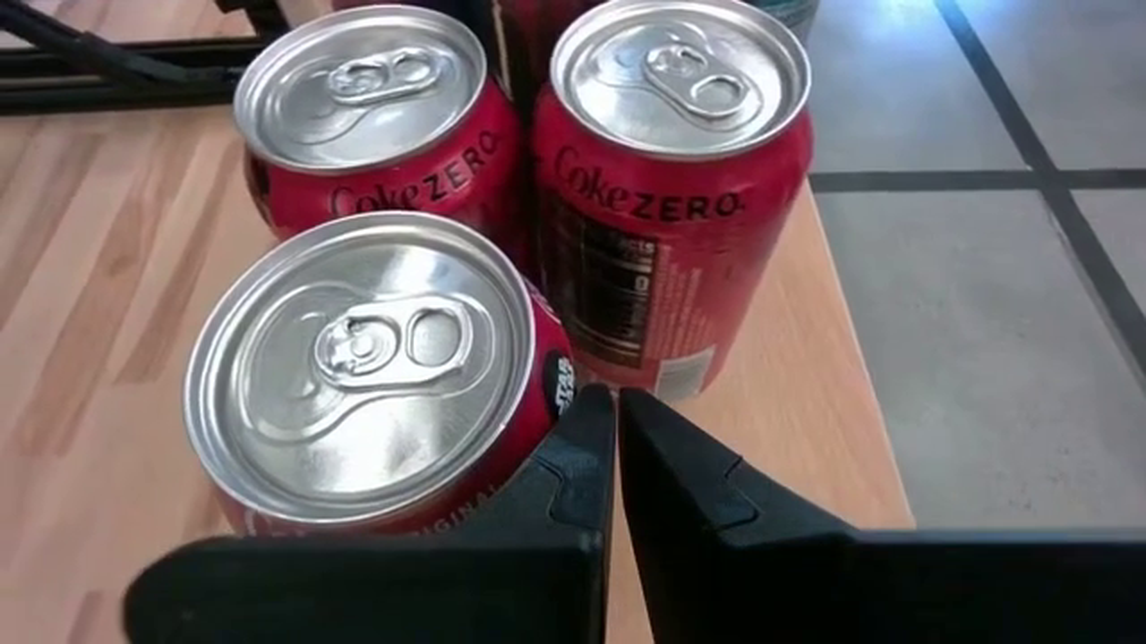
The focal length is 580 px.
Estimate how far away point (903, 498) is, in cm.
19.3
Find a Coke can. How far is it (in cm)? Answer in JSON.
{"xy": [376, 118], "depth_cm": 11.8}
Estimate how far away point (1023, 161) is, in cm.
155.5
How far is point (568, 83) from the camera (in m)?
0.121
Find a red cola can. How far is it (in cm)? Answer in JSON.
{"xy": [674, 135], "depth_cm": 11.3}
